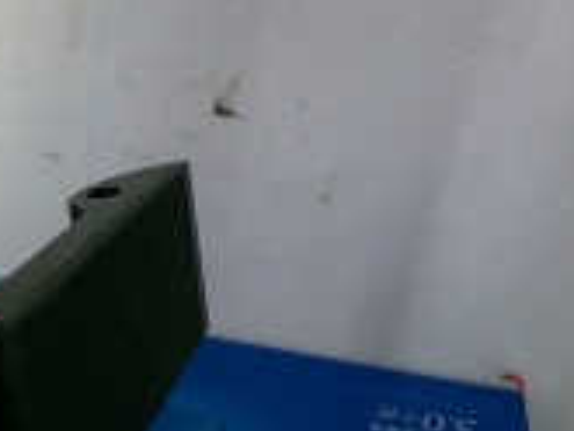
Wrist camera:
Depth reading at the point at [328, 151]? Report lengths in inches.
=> 9.5
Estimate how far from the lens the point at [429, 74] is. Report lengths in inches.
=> 9.0
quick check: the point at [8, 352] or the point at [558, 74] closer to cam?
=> point at [8, 352]
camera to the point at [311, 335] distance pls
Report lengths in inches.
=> 10.4
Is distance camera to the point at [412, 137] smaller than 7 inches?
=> nope
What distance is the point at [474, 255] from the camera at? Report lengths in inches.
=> 9.6
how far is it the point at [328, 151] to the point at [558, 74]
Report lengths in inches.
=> 3.0
